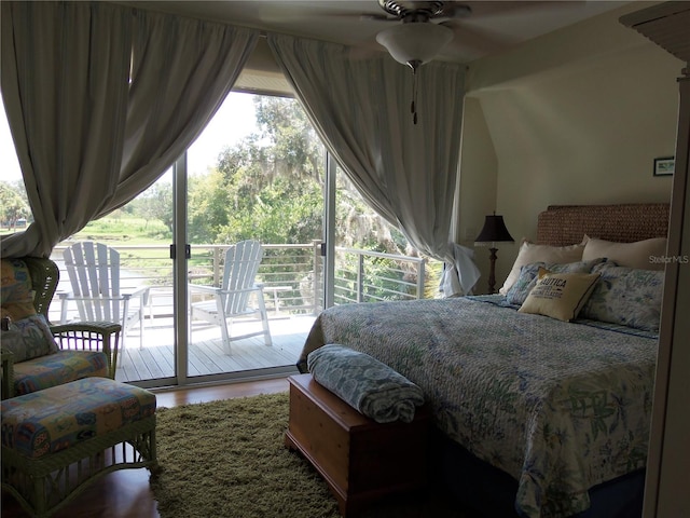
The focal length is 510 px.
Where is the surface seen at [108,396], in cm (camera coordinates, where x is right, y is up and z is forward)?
(-103, -60, 220)

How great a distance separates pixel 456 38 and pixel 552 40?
66cm

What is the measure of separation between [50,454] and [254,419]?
50.9 inches

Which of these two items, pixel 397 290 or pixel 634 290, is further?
pixel 397 290

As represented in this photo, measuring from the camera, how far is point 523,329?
2598mm

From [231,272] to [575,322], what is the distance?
2.52m

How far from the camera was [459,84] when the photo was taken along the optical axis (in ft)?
14.1

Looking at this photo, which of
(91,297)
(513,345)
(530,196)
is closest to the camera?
(513,345)

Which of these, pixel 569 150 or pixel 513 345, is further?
pixel 569 150

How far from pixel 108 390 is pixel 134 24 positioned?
2.29m

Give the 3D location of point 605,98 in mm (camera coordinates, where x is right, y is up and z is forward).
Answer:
(1806, 1111, 3504)

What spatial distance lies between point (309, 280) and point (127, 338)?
1.48m

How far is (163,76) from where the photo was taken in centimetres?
331

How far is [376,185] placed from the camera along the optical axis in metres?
3.96

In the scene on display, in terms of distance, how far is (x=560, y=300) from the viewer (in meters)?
2.88

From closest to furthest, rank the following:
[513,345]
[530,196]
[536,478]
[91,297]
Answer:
[536,478] < [513,345] < [91,297] < [530,196]

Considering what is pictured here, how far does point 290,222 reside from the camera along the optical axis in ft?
13.5

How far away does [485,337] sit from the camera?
7.98 feet

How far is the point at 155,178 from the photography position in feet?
10.8

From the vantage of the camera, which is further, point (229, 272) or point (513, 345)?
point (229, 272)

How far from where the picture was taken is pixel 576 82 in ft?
11.9

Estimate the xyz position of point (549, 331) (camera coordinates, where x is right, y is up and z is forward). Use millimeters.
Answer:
(1033, -368, 2555)

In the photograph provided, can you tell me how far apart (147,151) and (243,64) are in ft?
2.93
